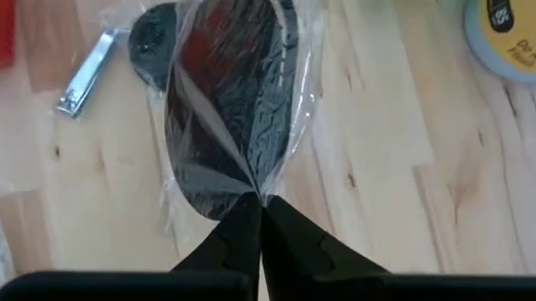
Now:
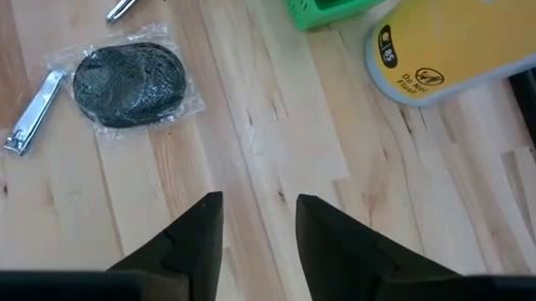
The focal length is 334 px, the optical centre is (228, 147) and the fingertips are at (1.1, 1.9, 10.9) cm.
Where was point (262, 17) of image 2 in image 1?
out of view
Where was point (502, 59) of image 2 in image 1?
out of view
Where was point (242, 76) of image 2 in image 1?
[313, 37]
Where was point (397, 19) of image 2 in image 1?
out of view
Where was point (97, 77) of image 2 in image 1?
[153, 36]
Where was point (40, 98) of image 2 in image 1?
[94, 57]
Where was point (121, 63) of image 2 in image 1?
[180, 21]
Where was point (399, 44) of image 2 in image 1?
[521, 2]
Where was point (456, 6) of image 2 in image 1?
out of view
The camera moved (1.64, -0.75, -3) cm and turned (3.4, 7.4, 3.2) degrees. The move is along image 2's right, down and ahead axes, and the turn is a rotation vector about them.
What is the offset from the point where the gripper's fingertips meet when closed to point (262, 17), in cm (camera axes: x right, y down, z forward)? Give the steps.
Match in image 1: out of view, so can't triangulate
Estimated depth: about 33.3 cm
Right of the camera = (x - centre x) * depth / focal length = (262 - 228) * 33.3 / 334 = 3.4 cm
Down from the camera = (y - centre y) * depth / focal length = (17 - 147) * 33.3 / 334 = -13.0 cm
Offset = (right, down, depth) - fingertips = (3.4, -13.0, 33.3) - (1.1, 1.9, 10.9) = (2.3, -14.9, 22.4) cm
If I closed now, would that point be between the fingertips? no
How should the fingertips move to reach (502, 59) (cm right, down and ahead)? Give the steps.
Match in image 1: out of view, so can't triangulate
Estimated depth: about 23.5 cm
Right of the camera: about 19.6 cm
Down from the camera: about -6.3 cm
Offset = (right, down, depth) - fingertips = (19.6, -6.3, 23.5) - (1.1, 1.9, 10.9) = (18.5, -8.2, 12.6) cm
If I closed now, would that point be between the fingertips? no
